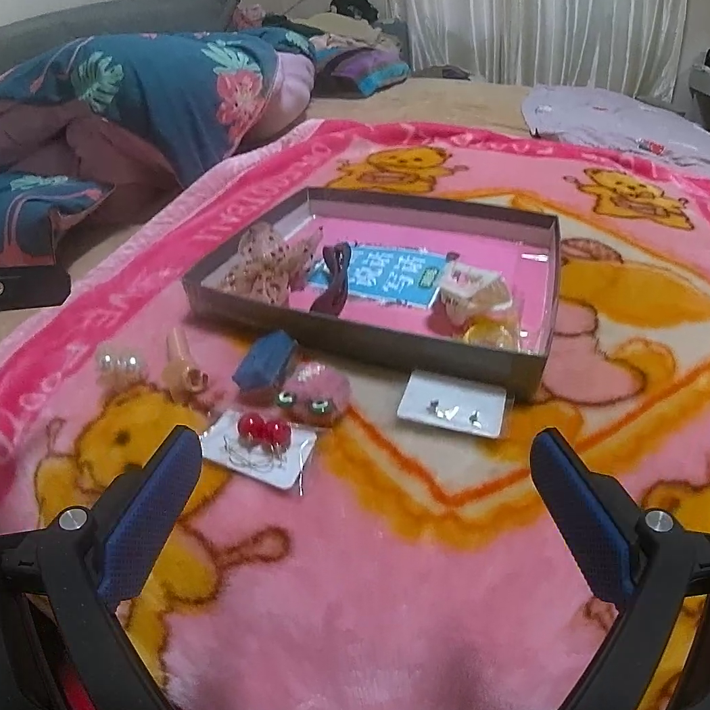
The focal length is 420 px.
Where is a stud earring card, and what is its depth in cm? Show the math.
Position in the image: (454, 408)
Opposite edges: (402, 394), (504, 417)
Apparent size = √((504 - 402)² + (417 - 394)²) = 105 px
Real size ≈ 6.6 cm
Depth = focal length × real size / apparent size = 420 × 6.6 / 105 = 26.4 cm
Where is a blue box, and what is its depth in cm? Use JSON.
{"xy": [265, 366], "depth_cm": 26.5}
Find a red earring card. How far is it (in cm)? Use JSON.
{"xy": [262, 445], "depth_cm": 22.9}
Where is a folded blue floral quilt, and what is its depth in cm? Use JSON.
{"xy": [113, 111], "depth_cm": 46.7}
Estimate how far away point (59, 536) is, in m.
0.056
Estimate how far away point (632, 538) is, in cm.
6.1
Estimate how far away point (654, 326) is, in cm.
29.9
